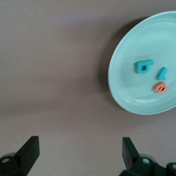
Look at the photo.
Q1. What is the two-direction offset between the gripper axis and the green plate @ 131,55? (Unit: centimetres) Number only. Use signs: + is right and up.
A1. (+8.5, +10.9)

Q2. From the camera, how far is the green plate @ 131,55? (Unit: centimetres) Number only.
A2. 26.2

